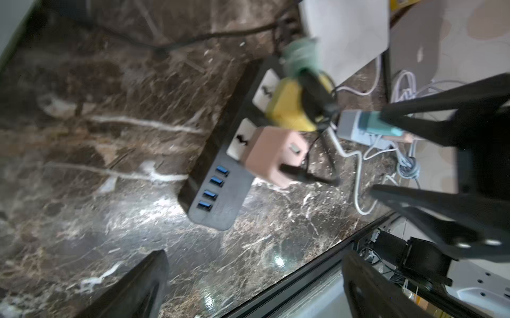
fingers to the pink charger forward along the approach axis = 5.8 cm
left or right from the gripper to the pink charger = right
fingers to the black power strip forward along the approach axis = 6.3 cm
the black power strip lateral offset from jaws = 3.2 cm left
